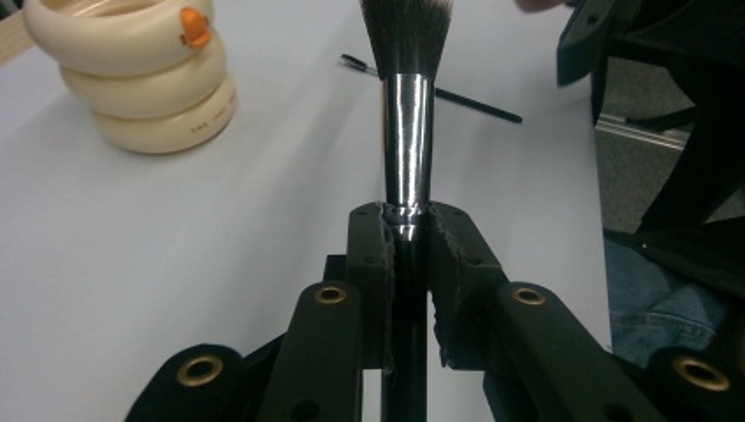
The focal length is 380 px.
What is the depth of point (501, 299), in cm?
6.8
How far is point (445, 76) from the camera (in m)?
0.351
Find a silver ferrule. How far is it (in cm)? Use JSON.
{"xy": [406, 88], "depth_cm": 8.9}
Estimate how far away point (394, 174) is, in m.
0.090
